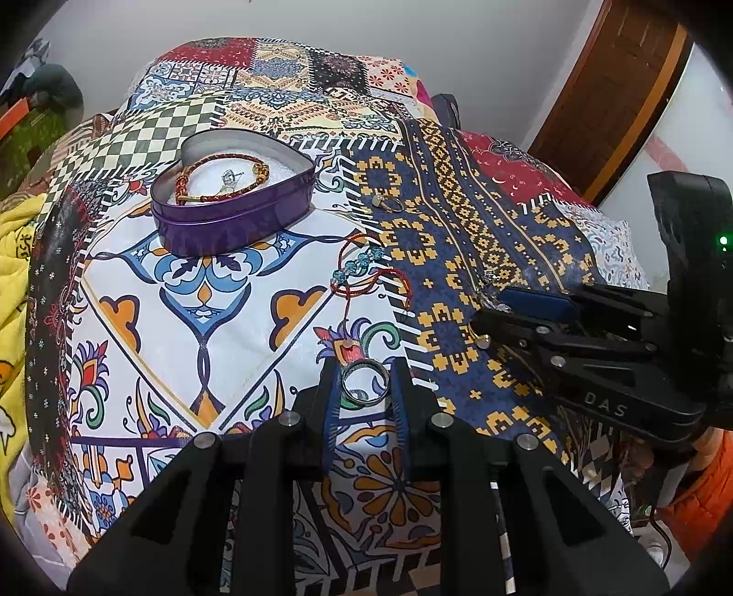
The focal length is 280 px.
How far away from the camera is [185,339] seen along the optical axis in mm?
103

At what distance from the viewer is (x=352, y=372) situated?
123 mm

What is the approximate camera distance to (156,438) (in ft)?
0.25

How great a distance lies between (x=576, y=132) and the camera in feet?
4.10

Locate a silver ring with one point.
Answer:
(365, 382)

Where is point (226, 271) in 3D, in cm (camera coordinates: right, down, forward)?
(-7.3, -1.3, 13.2)

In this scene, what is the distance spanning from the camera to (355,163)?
0.21 meters

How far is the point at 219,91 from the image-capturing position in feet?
0.74

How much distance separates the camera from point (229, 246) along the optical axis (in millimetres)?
139

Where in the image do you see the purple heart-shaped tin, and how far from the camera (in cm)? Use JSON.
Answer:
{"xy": [229, 225], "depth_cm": 12.9}

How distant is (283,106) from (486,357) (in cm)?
26.5

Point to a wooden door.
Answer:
[614,92]

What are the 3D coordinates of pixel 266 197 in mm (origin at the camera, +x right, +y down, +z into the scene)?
(-53, -51, 134)

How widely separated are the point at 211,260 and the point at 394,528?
0.15 m

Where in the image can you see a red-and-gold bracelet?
(216,172)

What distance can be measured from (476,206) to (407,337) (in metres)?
0.16

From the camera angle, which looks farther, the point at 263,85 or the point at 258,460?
the point at 263,85

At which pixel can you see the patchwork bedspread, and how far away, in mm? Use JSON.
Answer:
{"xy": [206, 294], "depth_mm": 121}

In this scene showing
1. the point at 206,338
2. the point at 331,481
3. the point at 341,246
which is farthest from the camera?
the point at 341,246

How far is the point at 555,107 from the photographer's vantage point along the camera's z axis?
132.3 centimetres

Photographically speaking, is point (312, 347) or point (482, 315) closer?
point (312, 347)

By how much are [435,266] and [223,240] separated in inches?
5.03
